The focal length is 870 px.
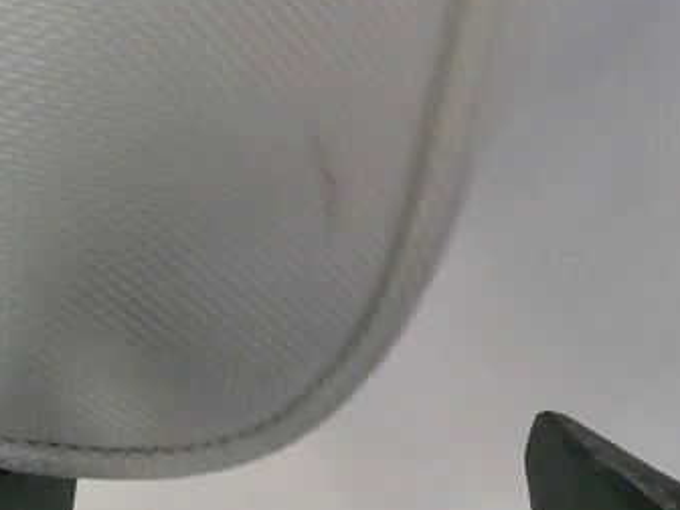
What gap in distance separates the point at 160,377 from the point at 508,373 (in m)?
0.143

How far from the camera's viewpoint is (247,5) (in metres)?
0.102

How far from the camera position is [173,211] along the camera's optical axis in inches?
4.17

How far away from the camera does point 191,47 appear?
102 millimetres

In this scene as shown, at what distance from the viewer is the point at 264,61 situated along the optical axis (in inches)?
4.11

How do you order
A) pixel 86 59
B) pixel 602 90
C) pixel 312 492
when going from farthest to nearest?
pixel 312 492 → pixel 602 90 → pixel 86 59

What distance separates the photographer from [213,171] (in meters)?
0.106

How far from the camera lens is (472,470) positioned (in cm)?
24.5

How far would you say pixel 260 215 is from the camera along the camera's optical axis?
10.9 centimetres

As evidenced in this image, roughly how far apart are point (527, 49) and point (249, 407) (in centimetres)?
12.6

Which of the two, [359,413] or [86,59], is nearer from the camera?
[86,59]

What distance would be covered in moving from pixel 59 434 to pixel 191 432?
0.017 m

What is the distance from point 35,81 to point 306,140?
3.2 cm

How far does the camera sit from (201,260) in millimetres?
109

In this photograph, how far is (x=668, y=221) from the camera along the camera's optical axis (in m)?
0.231

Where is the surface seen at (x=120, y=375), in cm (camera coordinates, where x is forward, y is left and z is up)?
(11.0, 2.8, -1.6)

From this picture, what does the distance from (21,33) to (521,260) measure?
0.154m

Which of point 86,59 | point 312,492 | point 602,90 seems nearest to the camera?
point 86,59

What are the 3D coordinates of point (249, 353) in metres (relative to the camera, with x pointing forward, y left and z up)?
(0.114, 0.012, -0.013)

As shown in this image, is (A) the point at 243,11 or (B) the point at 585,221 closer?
(A) the point at 243,11

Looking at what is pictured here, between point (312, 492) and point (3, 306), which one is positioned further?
point (312, 492)

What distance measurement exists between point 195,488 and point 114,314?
132 millimetres

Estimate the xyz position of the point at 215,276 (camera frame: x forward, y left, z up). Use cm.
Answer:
(11.0, 1.6, -0.3)
